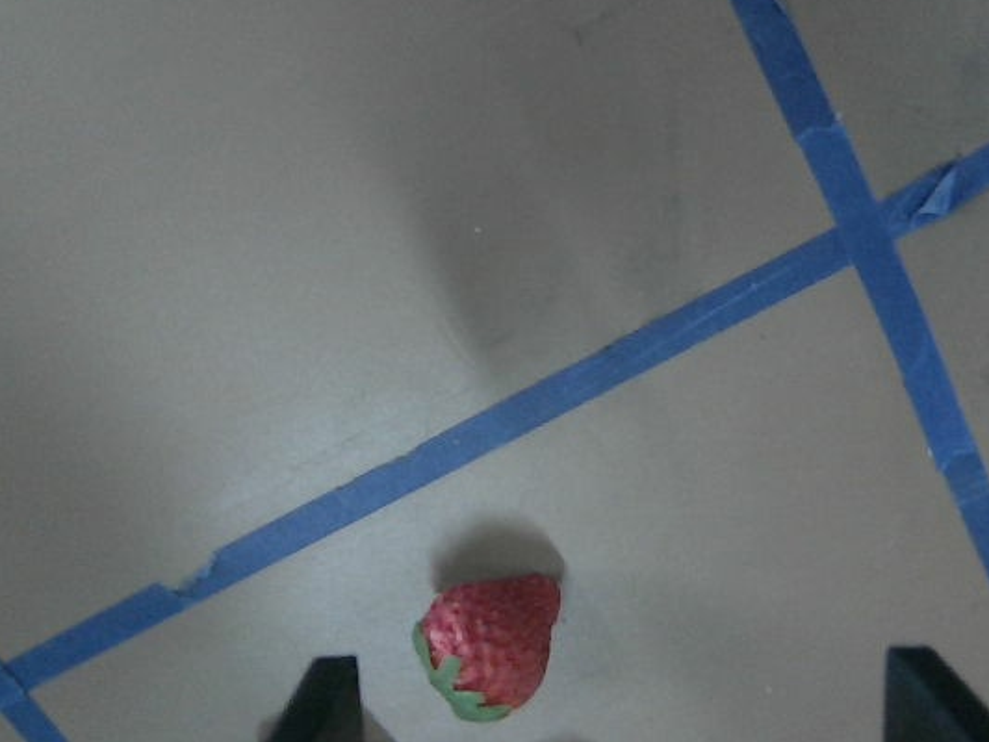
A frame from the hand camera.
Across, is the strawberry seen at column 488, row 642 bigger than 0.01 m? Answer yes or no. yes
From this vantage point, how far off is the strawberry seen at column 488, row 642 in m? 0.192 m
